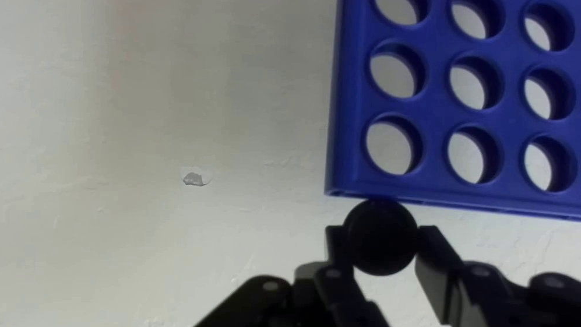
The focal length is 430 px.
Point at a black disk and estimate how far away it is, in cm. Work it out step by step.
Location: (381, 237)
Edges: (375, 199), (390, 275)
Size in the image = sqrt((390 - 375)^2 + (275 - 199)^2) = 77 px
Physical size: about 3.0 cm
Depth = focal length * physical size / size in the image = 430 * 3.0 / 77 = 16.8 cm
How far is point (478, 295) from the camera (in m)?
0.110
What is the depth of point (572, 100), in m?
0.181
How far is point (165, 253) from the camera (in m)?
0.260
